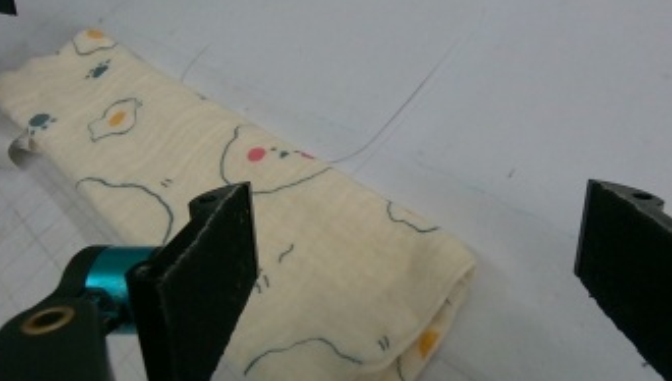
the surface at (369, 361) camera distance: 12 centimeters
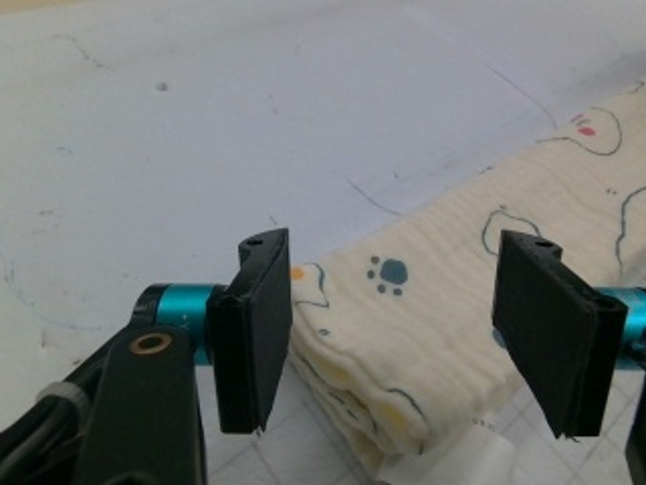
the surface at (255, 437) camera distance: 14 centimeters
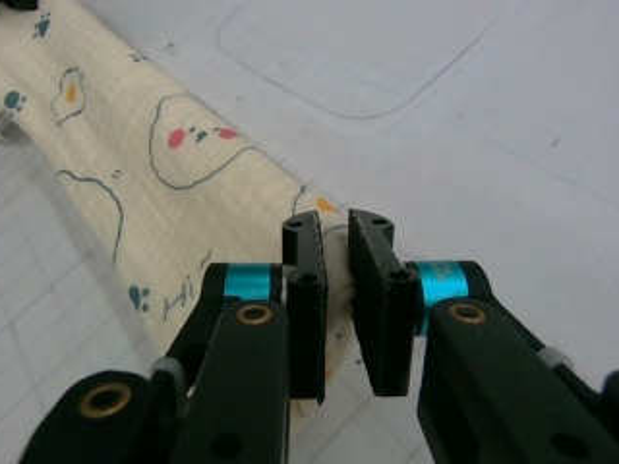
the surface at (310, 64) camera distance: 22 centimeters
